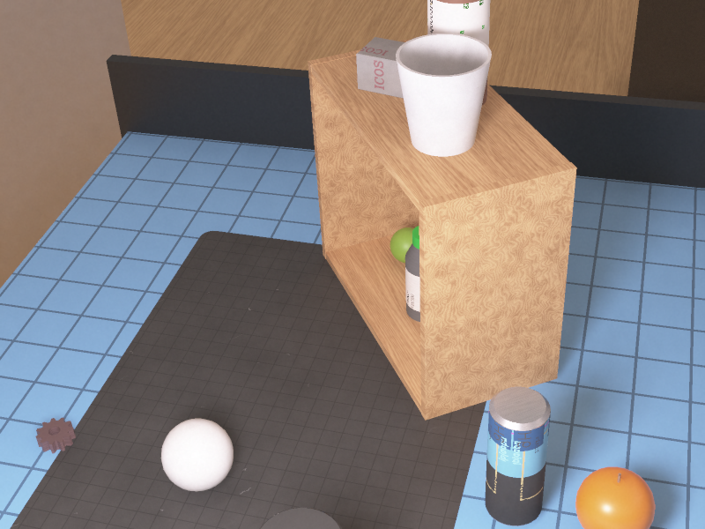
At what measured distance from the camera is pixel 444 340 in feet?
3.486

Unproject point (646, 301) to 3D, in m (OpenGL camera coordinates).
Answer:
(0.338, -0.043, -1.252)

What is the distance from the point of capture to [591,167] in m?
1.454

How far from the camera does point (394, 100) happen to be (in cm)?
111.4

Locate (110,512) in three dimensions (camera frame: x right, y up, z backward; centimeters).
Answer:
(-23.1, -23.7, -104.1)

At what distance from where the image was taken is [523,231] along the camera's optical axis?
101.8 centimetres

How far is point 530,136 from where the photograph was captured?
1045 mm

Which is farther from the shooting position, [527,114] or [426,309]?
[527,114]

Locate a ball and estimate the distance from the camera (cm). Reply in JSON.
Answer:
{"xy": [196, 454], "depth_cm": 101.4}

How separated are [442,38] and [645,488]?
45.0 centimetres

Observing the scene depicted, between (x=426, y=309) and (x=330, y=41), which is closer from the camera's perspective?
(x=426, y=309)

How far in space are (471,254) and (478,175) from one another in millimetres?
73

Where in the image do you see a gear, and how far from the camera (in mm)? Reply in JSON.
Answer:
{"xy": [55, 435], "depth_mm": 1108}

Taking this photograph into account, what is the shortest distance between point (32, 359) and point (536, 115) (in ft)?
2.304

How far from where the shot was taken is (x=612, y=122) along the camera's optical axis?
1405 mm

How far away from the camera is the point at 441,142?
39.84 inches

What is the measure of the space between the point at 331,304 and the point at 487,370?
0.781 ft

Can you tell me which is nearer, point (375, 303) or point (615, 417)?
point (615, 417)

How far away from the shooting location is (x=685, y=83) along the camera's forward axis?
3.040 meters
